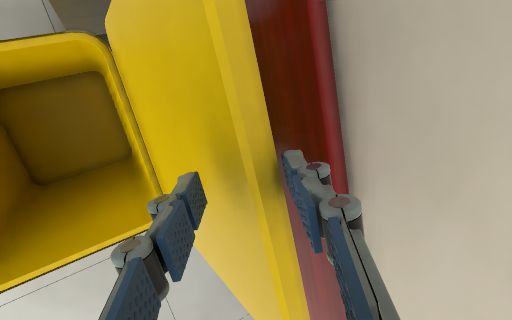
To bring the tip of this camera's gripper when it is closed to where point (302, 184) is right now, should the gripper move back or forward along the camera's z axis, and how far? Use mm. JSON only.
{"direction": "back", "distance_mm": 35}

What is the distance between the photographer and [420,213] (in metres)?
0.244

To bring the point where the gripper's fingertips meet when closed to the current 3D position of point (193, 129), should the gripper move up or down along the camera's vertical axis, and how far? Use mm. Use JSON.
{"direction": "up", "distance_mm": 43}

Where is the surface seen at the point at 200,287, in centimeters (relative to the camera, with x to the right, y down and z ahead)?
(-24.5, 56.4, 125.1)

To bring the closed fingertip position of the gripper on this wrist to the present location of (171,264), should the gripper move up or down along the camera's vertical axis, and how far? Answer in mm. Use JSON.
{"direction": "down", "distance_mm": 26}

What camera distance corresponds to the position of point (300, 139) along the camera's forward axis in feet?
1.075

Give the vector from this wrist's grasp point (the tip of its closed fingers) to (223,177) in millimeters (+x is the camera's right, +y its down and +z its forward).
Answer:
(-15, -7, 33)

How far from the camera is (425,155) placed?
221 millimetres

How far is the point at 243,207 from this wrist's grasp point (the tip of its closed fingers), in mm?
25

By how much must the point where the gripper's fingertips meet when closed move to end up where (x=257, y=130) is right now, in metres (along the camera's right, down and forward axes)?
(0.009, -0.036, -0.007)

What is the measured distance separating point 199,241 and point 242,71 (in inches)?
10.68

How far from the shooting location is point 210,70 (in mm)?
158

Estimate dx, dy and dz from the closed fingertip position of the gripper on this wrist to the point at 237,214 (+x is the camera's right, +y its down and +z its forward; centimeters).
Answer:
(-0.6, 2.1, 3.7)

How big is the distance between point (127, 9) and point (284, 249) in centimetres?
24.8

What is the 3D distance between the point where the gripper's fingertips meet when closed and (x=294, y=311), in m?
0.104

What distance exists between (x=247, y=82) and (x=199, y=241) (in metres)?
0.267

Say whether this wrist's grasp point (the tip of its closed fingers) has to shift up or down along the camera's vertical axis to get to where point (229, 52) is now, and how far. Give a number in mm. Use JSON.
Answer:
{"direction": "up", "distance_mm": 74}

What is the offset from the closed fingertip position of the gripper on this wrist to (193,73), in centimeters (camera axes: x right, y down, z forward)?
(-3.2, -7.4, 1.1)

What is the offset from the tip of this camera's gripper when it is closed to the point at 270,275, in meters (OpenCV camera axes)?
(0.018, 0.060, 0.025)

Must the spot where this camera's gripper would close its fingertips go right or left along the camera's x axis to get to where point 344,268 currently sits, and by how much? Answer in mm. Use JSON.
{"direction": "right", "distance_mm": 33}
